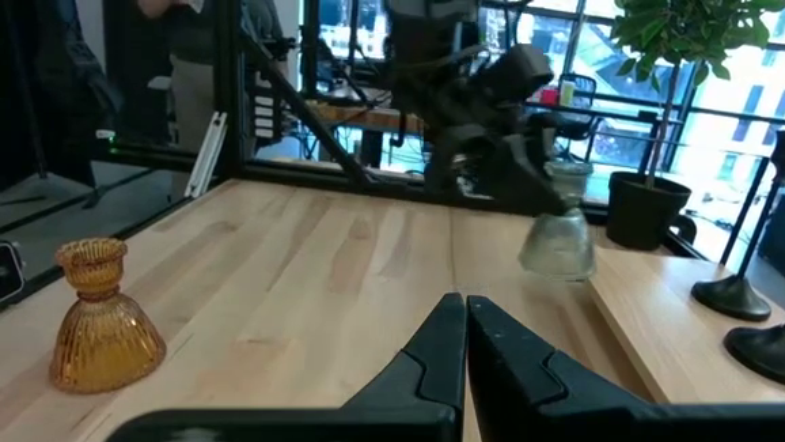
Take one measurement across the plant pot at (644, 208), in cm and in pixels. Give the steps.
Actual span ≈ 9.5 cm
Edge pixels: (609, 206), (673, 218)
Apparent span = √((673 − 609)² + (218 − 206)²) = 65 px
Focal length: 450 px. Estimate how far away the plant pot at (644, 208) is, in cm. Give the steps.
Depth = focal length × actual span ÷ apparent span = 450 × 9.5 ÷ 65 = 65.8 cm
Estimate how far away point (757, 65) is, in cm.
391.5
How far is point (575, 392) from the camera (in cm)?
6.2
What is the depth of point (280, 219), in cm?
61.8
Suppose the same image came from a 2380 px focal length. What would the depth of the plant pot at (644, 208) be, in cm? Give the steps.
Depth = focal length × actual span ÷ apparent span = 2380 × 9.5 ÷ 65 = 347.8 cm
